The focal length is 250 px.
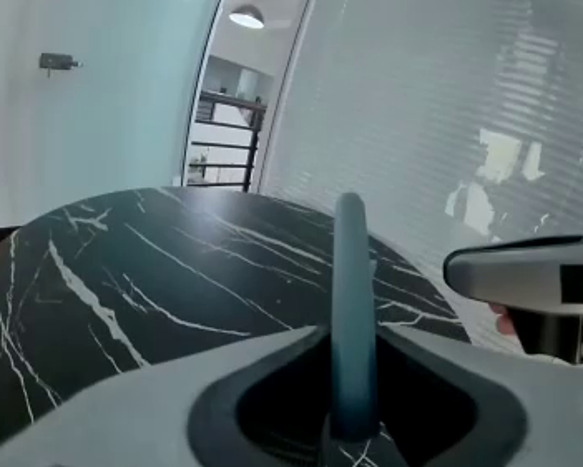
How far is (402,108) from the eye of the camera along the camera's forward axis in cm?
54.8

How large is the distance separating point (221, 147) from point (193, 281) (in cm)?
193.5

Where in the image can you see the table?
[122,286]

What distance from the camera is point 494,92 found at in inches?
14.90

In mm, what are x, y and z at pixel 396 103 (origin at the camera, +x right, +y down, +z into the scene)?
(261, -340, 559)

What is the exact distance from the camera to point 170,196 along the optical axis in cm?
61.4

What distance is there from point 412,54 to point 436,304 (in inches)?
24.14

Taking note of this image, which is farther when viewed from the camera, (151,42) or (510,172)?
(151,42)

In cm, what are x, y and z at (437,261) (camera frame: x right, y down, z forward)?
(35.7, 7.7, 55.1)

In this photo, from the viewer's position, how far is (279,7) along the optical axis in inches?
97.19

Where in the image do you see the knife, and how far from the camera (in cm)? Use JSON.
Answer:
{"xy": [351, 286], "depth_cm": 10.5}

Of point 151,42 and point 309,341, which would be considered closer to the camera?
point 309,341

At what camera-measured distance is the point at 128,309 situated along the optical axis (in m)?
0.304

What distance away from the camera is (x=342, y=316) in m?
0.101

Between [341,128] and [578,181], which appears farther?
[341,128]

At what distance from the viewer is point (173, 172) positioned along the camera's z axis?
1.671 m

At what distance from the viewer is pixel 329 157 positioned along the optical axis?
0.749m

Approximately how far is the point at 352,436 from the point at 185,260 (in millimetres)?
391

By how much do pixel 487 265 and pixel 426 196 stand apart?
503mm
